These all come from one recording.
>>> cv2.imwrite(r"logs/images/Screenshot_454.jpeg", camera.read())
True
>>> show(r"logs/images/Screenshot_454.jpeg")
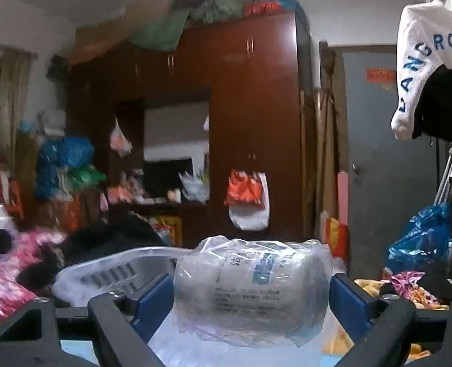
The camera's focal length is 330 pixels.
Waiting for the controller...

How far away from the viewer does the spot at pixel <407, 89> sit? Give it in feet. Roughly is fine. About 3 ft
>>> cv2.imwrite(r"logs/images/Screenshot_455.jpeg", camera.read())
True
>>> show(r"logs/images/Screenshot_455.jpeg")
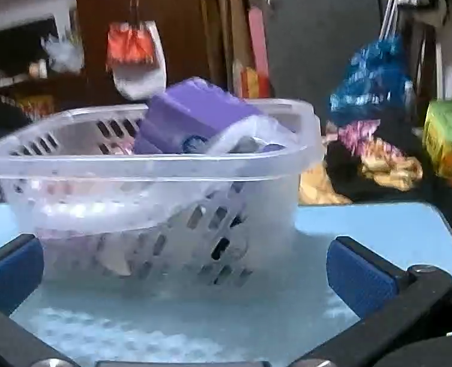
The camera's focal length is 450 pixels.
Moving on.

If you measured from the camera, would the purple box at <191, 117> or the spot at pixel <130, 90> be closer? The purple box at <191, 117>
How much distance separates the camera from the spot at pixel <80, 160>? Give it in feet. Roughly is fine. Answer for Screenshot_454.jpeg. About 10 ft
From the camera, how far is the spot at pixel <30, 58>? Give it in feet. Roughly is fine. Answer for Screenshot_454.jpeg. About 11 ft
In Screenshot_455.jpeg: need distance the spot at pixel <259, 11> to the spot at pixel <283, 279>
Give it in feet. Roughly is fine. About 8 ft
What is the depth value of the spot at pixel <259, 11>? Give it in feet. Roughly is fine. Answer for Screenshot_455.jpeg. About 9 ft
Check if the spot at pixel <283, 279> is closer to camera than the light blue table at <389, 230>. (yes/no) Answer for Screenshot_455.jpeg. Yes
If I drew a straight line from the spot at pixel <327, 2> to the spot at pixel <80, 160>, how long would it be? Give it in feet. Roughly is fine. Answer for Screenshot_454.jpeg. About 9 ft
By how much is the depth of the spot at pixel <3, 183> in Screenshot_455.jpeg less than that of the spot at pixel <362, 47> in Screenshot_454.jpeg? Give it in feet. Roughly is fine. 8 ft
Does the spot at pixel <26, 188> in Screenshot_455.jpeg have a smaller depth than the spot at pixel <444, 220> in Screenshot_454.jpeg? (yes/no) Yes
